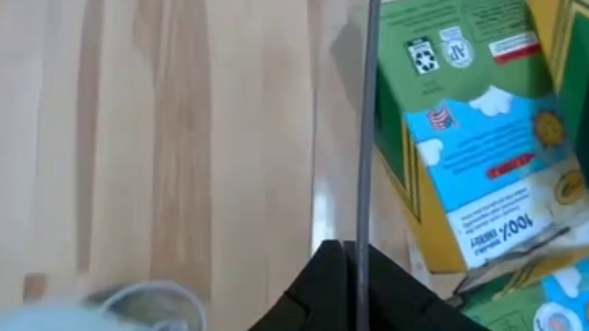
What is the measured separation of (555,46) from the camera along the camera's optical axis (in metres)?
0.16

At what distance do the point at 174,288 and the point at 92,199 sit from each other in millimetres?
95

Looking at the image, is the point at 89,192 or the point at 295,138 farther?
the point at 295,138

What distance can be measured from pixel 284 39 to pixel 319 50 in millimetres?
34

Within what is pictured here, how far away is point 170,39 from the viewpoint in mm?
387

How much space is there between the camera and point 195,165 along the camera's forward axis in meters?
0.36

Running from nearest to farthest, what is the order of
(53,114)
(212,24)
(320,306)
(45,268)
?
(320,306)
(45,268)
(53,114)
(212,24)

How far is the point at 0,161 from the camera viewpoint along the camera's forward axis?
337 mm

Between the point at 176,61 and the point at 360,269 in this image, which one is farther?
the point at 176,61

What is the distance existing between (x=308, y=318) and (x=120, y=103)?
13.42 inches

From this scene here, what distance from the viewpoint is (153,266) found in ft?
1.10

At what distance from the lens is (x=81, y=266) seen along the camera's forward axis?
0.33 meters

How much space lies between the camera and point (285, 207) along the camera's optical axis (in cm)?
36.5

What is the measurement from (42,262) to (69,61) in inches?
6.45

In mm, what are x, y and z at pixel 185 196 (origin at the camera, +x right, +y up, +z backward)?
(-87, -25, -354)

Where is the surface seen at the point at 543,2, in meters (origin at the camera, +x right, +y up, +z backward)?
(0.092, 0.060, -0.161)

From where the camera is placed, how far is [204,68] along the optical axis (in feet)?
1.26

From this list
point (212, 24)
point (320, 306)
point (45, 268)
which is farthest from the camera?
point (212, 24)

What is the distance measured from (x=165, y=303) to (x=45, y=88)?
0.652ft

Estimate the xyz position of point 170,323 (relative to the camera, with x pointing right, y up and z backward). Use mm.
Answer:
(-89, -114, -312)

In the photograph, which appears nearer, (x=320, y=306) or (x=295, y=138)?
(x=320, y=306)

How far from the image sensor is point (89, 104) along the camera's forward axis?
360 mm

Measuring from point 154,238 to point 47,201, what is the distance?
0.277ft
